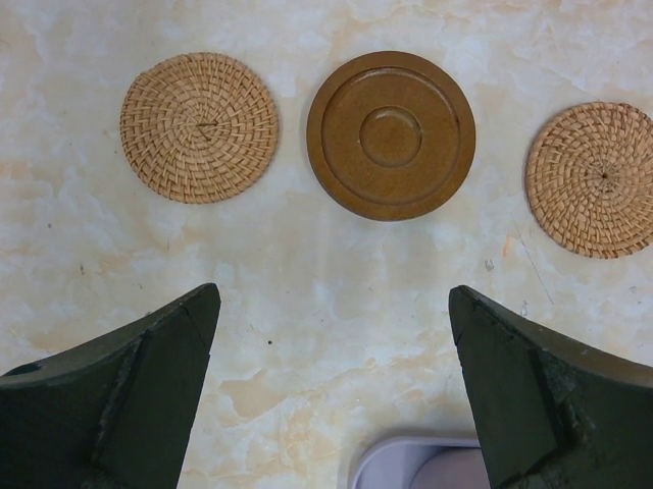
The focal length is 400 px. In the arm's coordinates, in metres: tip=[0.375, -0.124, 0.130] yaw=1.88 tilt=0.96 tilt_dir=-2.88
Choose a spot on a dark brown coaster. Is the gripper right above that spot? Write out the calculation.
Dark brown coaster: at (391, 132)
Spot straight below the gripper: (325, 289)
Error right in the image: about 0.042 m
Error up in the image: about 0.102 m
Image right, in the arm's axes = (cos(yaw), sin(yaw)) = (cos(1.88), sin(1.88)) = (-0.304, 0.953)
Image up, in the arm's axes = (-sin(yaw), cos(yaw)) = (-0.953, -0.304)
Move = error right * image right + error up * image up = 0.042 * (-0.304, 0.953) + 0.102 * (-0.953, -0.304) = (-0.110, 0.009) m
Target = tip + move = (0.375, -0.124) + (-0.110, 0.009) = (0.265, -0.115) m
Distance to move = sqrt((-0.110)^2 + 0.009^2) = 0.110 m
Lined up (within 0.02 m)? 0.110 >= 0.02, so no
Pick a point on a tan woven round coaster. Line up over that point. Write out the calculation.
Tan woven round coaster: at (198, 116)
Spot straight below the gripper: (325, 289)
Error right in the image: about -0.081 m
Error up in the image: about 0.110 m
Image right, in the arm's axes = (cos(yaw), sin(yaw)) = (cos(1.88), sin(1.88)) = (-0.304, 0.953)
Image up, in the arm's axes = (-sin(yaw), cos(yaw)) = (-0.953, -0.304)
Move = error right * image right + error up * image up = -0.081 * (-0.304, 0.953) + 0.110 * (-0.953, -0.304) = (-0.080, -0.111) m
Target = tip + move = (0.375, -0.124) + (-0.080, -0.111) = (0.295, -0.235) m
Distance to move = sqrt((-0.080)^2 + (-0.111)^2) = 0.137 m
Lined up to begin with (within 0.02 m)? 0.137 >= 0.02, so no
